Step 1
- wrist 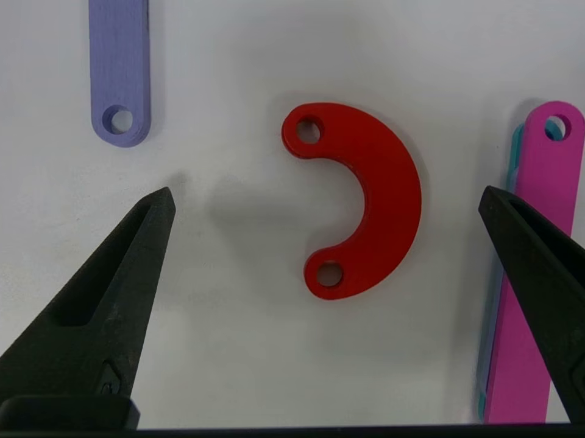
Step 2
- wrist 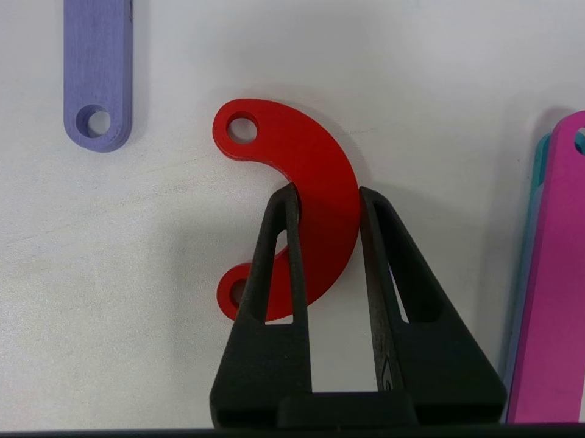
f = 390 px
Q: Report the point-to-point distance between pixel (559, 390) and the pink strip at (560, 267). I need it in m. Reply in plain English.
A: The direct distance between pixel (559, 390) and the pink strip at (560, 267) works out to 0.037 m.
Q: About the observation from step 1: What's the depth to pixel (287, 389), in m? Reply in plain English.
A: Pixel (287, 389) has a depth from the camera of 0.141 m.
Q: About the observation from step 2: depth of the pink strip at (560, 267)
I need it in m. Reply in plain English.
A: The distance from the camera to the pink strip at (560, 267) comes out to 0.116 m.
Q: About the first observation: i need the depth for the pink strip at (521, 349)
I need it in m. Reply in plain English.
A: The pink strip at (521, 349) has a depth from the camera of 0.131 m.
